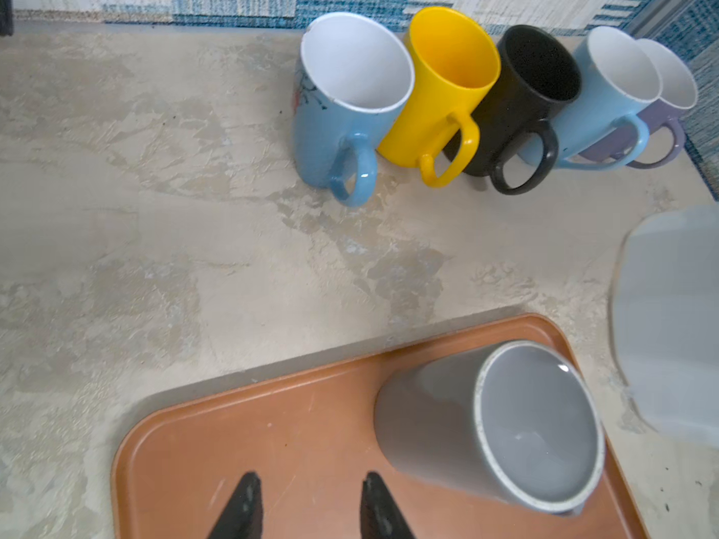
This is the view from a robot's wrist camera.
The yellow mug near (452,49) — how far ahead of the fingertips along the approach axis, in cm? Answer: Something like 29.5 cm.
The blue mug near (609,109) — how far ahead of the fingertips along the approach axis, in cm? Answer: Something like 28.2 cm.
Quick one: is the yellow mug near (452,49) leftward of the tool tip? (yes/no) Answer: no
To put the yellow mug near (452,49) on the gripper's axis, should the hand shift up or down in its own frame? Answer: The gripper should go up.
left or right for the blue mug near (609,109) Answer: It's right for the blue mug near (609,109).
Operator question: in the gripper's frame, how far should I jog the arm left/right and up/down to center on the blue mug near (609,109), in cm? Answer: It's 27.0 cm right and 9.0 cm up in the gripper's frame.
